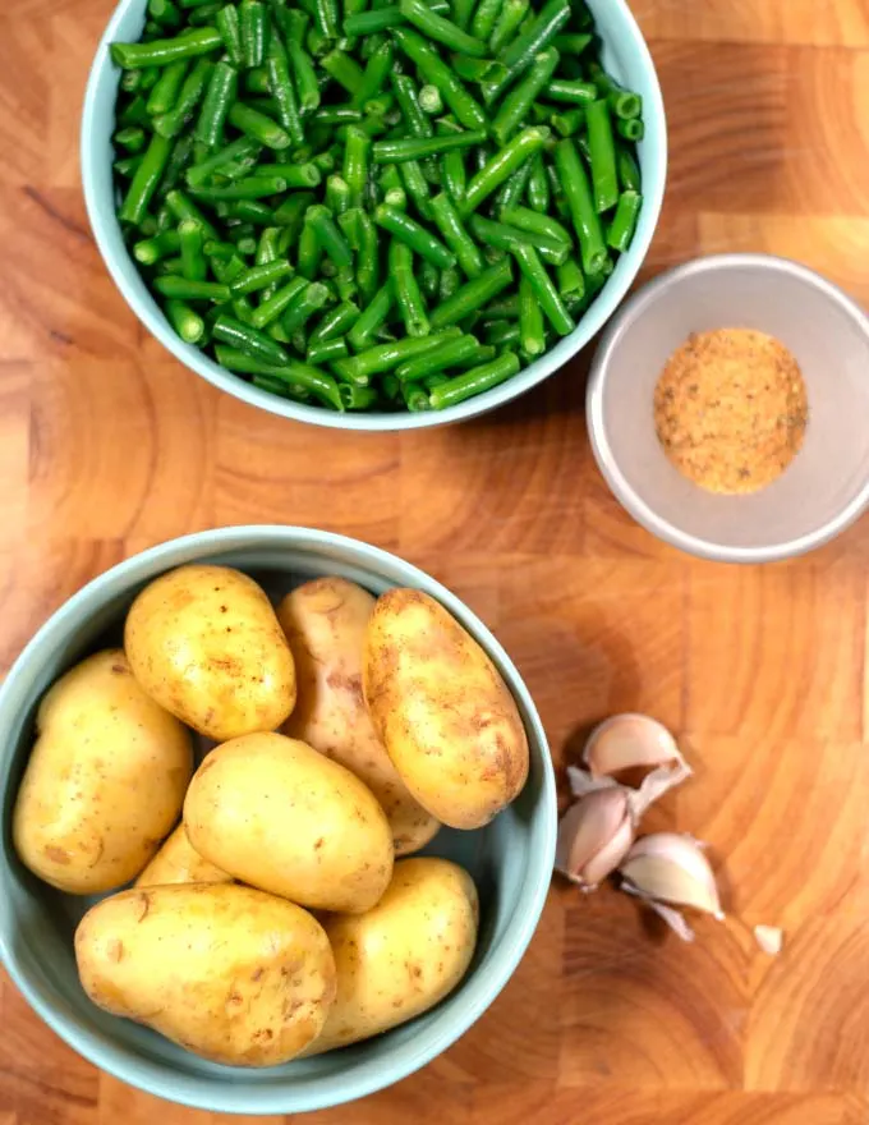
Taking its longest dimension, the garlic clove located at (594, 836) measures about 34 mm.
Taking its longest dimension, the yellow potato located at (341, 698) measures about 88 mm.
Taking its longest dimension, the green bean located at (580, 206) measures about 42 mm.
